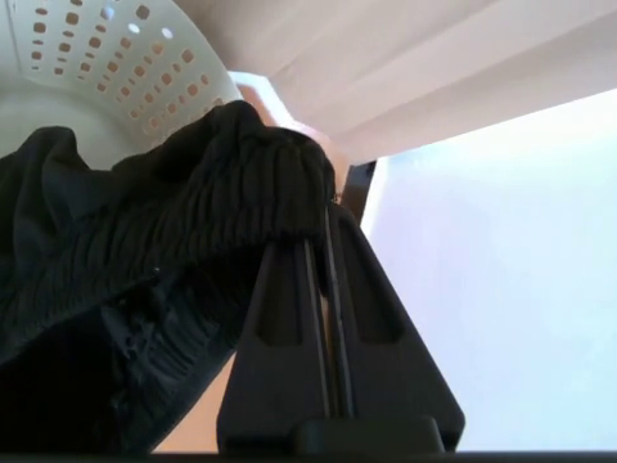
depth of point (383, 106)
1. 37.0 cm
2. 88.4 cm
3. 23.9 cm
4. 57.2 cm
2. 88.4 cm
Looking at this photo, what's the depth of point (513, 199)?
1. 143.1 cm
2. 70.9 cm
2. 70.9 cm
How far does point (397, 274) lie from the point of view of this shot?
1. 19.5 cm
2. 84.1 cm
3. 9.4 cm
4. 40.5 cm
2. 84.1 cm
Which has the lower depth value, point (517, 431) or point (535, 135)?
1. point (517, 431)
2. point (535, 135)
1. point (517, 431)
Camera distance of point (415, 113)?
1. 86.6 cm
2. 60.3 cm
1. 86.6 cm
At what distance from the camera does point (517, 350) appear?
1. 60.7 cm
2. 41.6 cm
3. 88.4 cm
1. 60.7 cm
